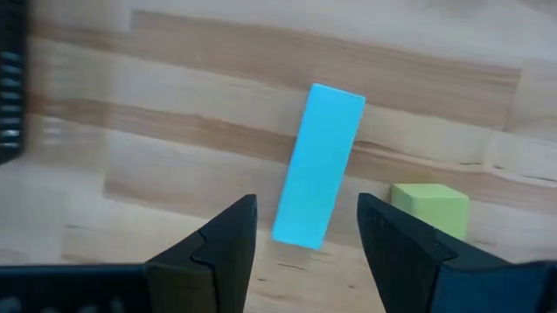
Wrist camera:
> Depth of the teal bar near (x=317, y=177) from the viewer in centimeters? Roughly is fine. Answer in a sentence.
Relative to the camera, the teal bar near (x=317, y=177) sits at a depth of 16 centimetres.
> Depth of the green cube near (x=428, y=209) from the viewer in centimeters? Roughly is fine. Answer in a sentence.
Relative to the camera, the green cube near (x=428, y=209) sits at a depth of 15 centimetres.
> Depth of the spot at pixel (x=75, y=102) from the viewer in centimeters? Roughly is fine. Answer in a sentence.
Relative to the camera, the spot at pixel (x=75, y=102) sits at a depth of 17 centimetres.
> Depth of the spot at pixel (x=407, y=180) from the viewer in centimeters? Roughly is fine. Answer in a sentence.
Relative to the camera, the spot at pixel (x=407, y=180) sits at a depth of 18 centimetres.
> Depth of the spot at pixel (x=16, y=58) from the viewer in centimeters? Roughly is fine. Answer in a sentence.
Relative to the camera, the spot at pixel (x=16, y=58) sits at a depth of 16 centimetres.
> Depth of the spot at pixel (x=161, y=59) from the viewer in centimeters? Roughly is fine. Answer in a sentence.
Relative to the camera, the spot at pixel (x=161, y=59) sits at a depth of 17 centimetres.
